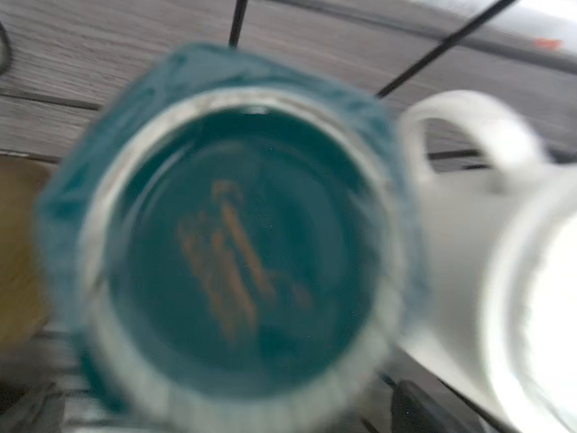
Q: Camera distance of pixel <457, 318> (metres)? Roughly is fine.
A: About 0.12 m.
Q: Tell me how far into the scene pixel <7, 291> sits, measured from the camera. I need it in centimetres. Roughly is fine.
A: Estimated at 8 cm.
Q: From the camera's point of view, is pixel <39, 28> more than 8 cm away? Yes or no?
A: yes
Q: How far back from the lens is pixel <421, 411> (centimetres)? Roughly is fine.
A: About 9 cm from the camera.
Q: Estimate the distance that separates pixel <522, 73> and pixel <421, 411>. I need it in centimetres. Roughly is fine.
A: ~23 cm
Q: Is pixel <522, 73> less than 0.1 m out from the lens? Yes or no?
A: no
